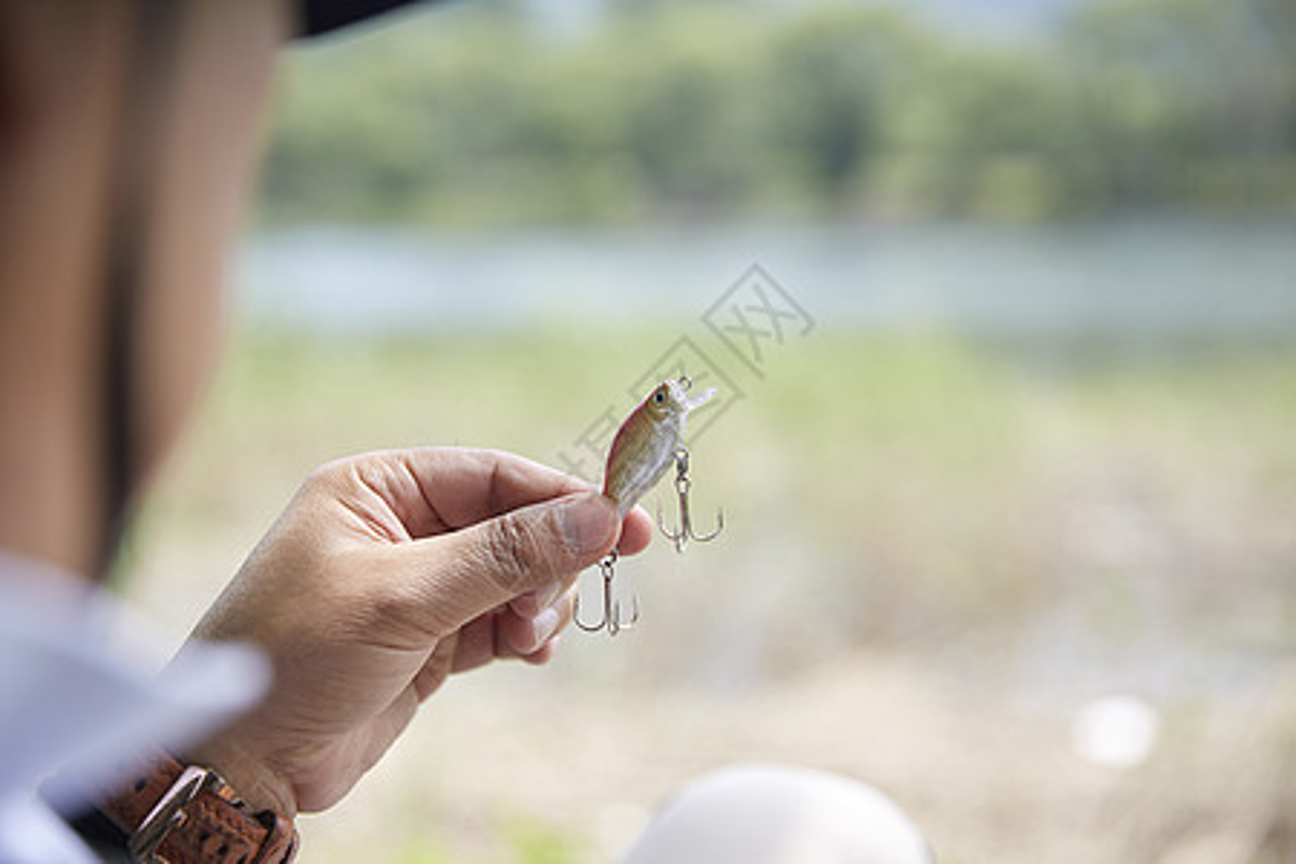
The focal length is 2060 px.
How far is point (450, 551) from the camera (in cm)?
55.9
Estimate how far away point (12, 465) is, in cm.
52.3
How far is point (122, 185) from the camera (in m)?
0.58
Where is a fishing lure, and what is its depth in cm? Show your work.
Pixel: (643, 473)
Edge pixels: (612, 635), (678, 378)
Apparent size = √((678 - 612)² + (635 - 378)²) = 265 px
True size ≈ 7.3 cm
Distance = focal length × true size / apparent size = 2060 × 7.3 / 265 = 56.7 cm
